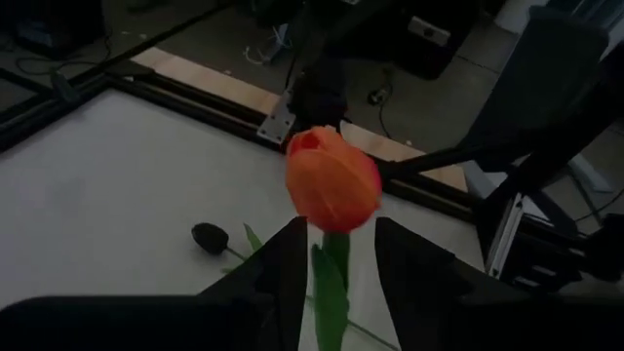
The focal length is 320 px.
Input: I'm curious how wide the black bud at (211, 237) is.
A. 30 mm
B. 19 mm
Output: A
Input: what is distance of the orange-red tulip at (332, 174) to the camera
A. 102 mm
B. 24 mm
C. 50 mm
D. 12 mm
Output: A
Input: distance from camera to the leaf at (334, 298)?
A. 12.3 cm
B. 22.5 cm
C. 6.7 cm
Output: A
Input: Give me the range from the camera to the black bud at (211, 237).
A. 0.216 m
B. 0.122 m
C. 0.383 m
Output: C
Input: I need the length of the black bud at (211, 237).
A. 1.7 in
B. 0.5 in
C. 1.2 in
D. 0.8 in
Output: A
